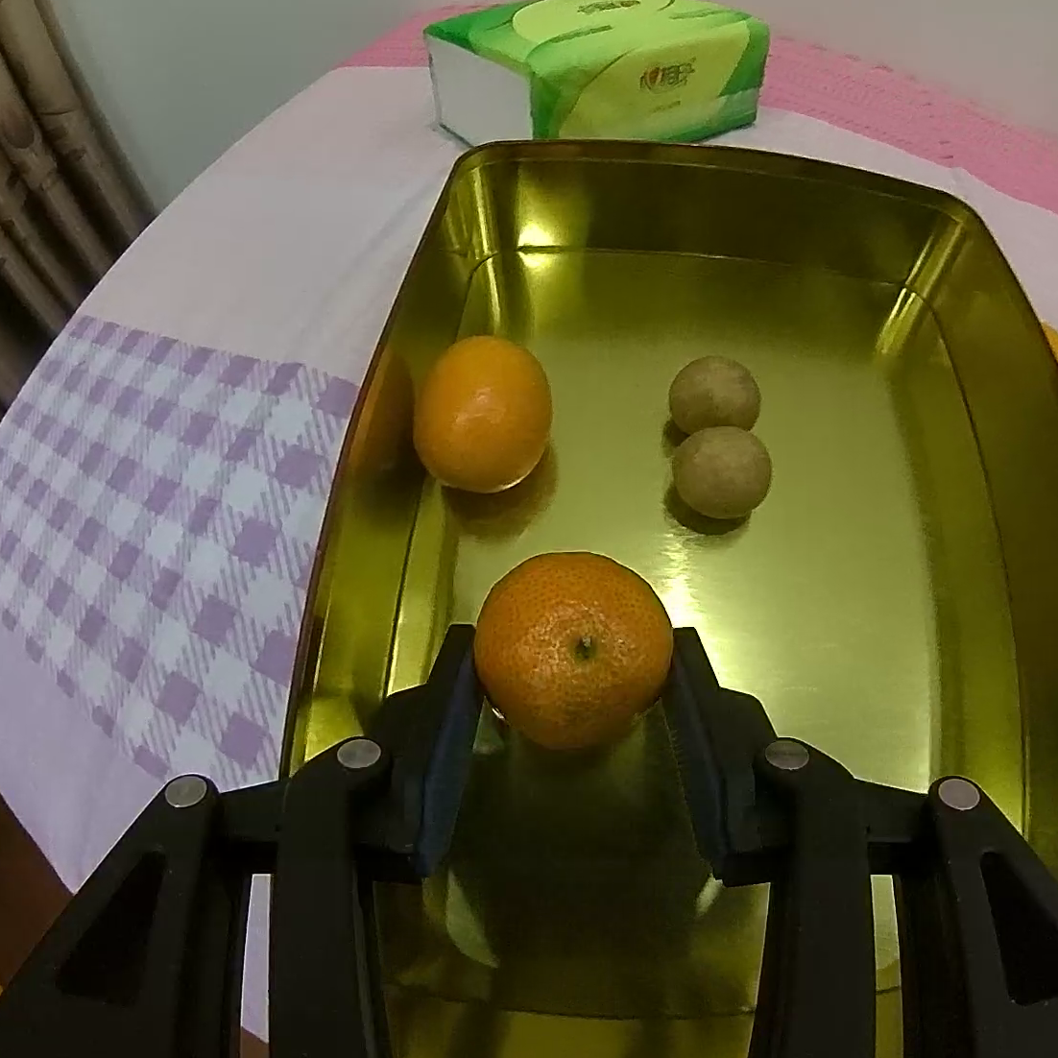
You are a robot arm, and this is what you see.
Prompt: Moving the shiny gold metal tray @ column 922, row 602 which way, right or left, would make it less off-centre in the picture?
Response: Left.

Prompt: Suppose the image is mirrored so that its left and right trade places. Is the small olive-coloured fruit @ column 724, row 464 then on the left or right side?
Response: Left.

